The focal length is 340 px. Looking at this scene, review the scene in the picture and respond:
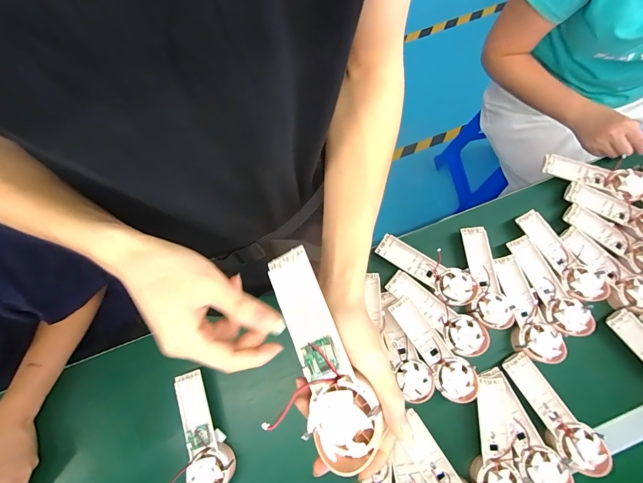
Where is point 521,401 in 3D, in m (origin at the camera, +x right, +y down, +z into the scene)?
(0.312, 0.249, 0.524)

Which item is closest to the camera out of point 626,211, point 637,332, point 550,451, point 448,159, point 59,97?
point 59,97

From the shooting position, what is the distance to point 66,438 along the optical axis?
57.0 cm

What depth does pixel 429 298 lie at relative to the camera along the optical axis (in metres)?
0.570

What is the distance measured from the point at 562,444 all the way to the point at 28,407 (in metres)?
0.809

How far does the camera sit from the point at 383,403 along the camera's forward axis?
0.838 feet

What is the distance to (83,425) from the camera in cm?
60.0

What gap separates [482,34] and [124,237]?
1.254 meters

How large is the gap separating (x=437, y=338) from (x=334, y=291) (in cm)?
31.0

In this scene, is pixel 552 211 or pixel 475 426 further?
pixel 552 211

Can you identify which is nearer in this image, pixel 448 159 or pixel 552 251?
pixel 552 251

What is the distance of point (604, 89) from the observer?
763 millimetres

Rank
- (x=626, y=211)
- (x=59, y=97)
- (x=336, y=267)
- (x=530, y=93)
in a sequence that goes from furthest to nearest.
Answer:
1. (x=530, y=93)
2. (x=626, y=211)
3. (x=336, y=267)
4. (x=59, y=97)

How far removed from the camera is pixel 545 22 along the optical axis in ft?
2.085

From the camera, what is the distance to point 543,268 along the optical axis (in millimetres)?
580

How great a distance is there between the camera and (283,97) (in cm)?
23.1

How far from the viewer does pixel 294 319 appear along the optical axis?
0.296 metres

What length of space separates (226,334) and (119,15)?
9.05 inches

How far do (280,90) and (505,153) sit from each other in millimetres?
886

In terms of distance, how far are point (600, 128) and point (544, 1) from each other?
0.252 m

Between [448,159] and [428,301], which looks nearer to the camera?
[428,301]

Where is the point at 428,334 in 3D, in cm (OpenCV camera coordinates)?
(17.2, 14.9, 53.9)

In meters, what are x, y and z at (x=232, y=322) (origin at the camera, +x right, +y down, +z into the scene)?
(-0.079, 0.072, 0.299)
